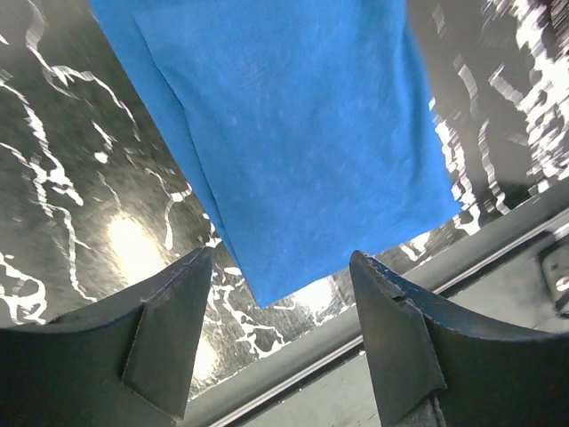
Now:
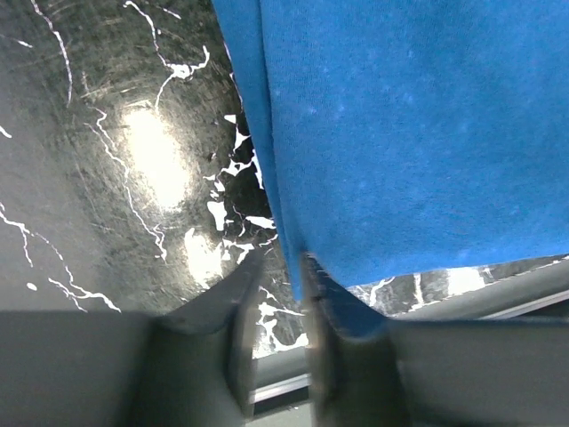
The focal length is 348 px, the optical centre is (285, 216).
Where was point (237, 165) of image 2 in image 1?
[214, 240]
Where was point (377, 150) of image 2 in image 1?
[287, 218]
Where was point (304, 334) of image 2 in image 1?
[276, 342]
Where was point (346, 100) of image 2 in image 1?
[264, 196]
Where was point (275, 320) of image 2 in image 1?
[254, 335]
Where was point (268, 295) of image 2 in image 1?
[247, 318]
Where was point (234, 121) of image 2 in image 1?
[209, 217]
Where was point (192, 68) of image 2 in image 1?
[183, 195]
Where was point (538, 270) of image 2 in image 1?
[414, 271]
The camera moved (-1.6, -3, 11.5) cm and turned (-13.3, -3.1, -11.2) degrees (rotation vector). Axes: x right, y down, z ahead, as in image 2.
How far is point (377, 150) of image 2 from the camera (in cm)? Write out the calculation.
Match in image 1: (287, 218)
Lens distortion: small
Without the rotation = (287, 218) rotated by (13.3, 3.1, 11.2) degrees = (314, 139)
Shift in x = 314 - 377 = -63 px
Pixels from centre = 314 - 285 = 29 px
Depth = (focal length × move right - pixels from centre × move ahead) / shift = (348 × (-1.6) - 29 × 11.5) / (-63) = (-556.8 - 333.5) / (-63) = -890.3 / (-63) = 14.1 cm
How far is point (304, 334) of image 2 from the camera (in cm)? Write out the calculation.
Match in image 1: (276, 342)
Lens distortion: small
Without the rotation = (276, 342) rotated by (13.3, 3.1, 11.2) degrees = (279, 255)
Shift in y = 255 - 334 = -79 px
Pixels from centre = 255 - 216 = 39 px
Depth = (focal length × move down - pixels from centre × move ahead) / shift = (348 × (-3) - 39 × 11.5) / (-79) = (-1044 - 448.5) / (-79) = -1492.5 / (-79) = 18.9 cm
